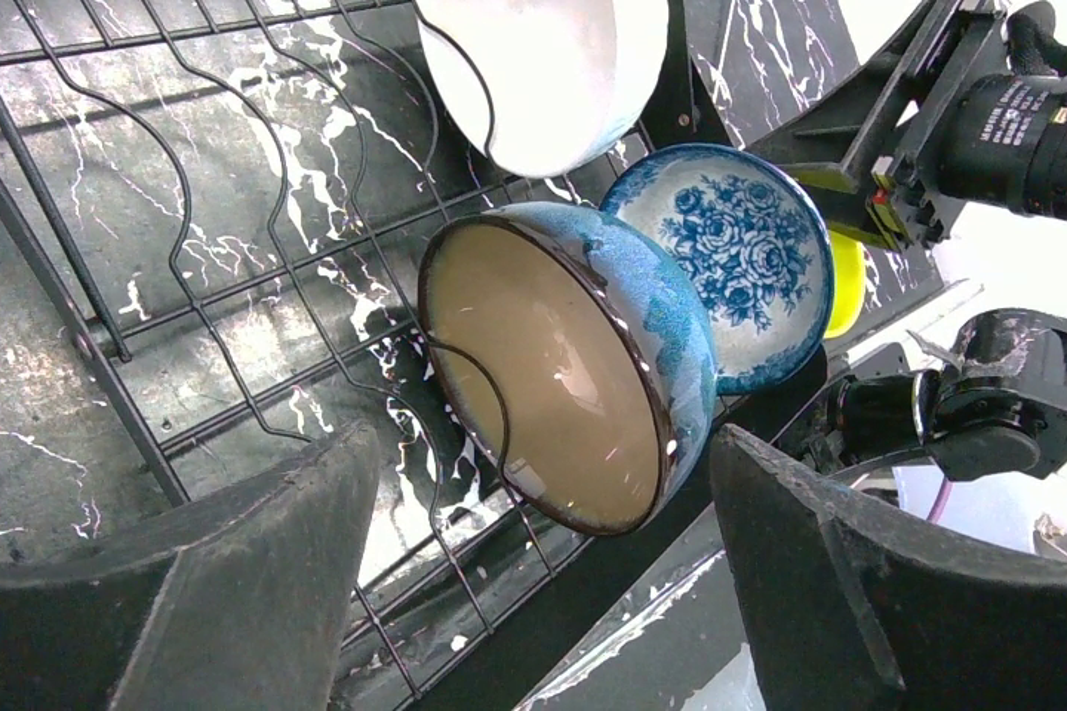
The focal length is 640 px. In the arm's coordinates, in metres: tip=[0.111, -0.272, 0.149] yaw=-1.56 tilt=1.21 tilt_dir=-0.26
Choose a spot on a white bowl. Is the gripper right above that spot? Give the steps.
White bowl: pixel (562, 58)
Going straight down, the gripper lands at: (351, 473)
Offset right in the picture ≈ 0.052 m
Offset up in the picture ≈ 0.171 m
Picture right, in the arm's axes = (cos(yaw), sin(yaw)) = (cos(-1.56), sin(-1.56)) = (0.011, -1.000)
Picture up, in the arm's axes = (-sin(yaw), cos(yaw)) = (1.000, 0.011)
Move = offset right · picture right + offset up · picture up = 0.052 · (0.011, -1.000) + 0.171 · (1.000, 0.011) = (0.172, -0.050) m
New position = tip + move = (0.111, -0.272) + (0.172, -0.050) = (0.283, -0.322) m
Distance to move = √(0.172² + (-0.050)²) = 0.179 m
Lined up (within 0.02 m)? 0.179 ≥ 0.02, so no
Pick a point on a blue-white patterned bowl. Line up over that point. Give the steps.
Blue-white patterned bowl: pixel (701, 196)
Going straight down, the gripper lands at: (351, 473)
Offset right in the picture ≈ 0.143 m
Offset up in the picture ≈ 0.138 m
Picture right, in the arm's axes = (cos(yaw), sin(yaw)) = (cos(-1.56), sin(-1.56)) = (0.011, -1.000)
Picture up, in the arm's axes = (-sin(yaw), cos(yaw)) = (1.000, 0.011)
Move = offset right · picture right + offset up · picture up = 0.143 · (0.011, -1.000) + 0.138 · (1.000, 0.011) = (0.140, -0.141) m
New position = tip + move = (0.111, -0.272) + (0.140, -0.141) = (0.251, -0.413) m
Distance to move = √(0.140² + (-0.141)²) = 0.199 m
Lined up before moving (within 0.02 m)? 0.199 ≥ 0.02, so no
